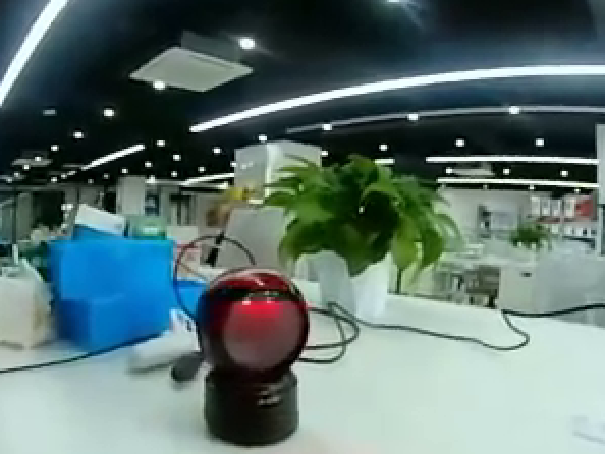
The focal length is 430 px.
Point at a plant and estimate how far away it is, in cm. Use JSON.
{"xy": [357, 210], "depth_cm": 73.1}
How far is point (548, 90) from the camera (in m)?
3.708
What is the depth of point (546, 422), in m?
0.359
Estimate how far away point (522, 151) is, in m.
4.679
